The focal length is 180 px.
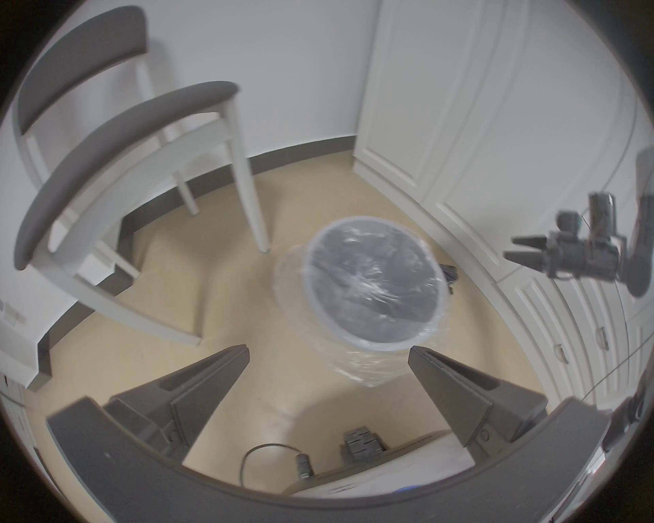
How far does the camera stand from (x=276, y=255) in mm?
534

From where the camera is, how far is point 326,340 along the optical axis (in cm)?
22.2

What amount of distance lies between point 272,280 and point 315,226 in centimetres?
24.3

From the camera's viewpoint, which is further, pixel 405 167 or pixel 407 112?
pixel 405 167

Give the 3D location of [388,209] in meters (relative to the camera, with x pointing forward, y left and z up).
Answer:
(0.706, -0.262, 0.224)

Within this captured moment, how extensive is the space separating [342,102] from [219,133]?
31.15 inches

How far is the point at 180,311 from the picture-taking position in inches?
15.90

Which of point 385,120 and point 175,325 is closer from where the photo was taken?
point 175,325

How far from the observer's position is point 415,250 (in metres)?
0.300

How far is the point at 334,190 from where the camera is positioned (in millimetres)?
732

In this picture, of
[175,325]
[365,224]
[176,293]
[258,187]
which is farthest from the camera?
[258,187]

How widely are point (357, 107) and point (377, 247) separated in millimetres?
900

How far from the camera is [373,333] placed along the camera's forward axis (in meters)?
0.220

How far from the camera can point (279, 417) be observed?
1.024ft

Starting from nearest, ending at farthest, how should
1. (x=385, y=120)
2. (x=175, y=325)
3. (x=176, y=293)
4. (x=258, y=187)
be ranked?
(x=175, y=325), (x=176, y=293), (x=385, y=120), (x=258, y=187)

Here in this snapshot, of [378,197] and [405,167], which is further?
[378,197]

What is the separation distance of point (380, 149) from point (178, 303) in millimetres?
893

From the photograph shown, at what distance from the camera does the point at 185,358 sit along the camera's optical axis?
346 millimetres

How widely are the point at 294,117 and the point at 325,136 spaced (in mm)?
214

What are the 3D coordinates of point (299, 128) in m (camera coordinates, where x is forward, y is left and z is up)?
(0.690, 0.125, 0.620)

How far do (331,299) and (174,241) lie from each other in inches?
25.23

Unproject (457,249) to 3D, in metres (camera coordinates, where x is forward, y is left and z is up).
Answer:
(0.564, -0.489, 0.046)

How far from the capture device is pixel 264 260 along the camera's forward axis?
0.519m
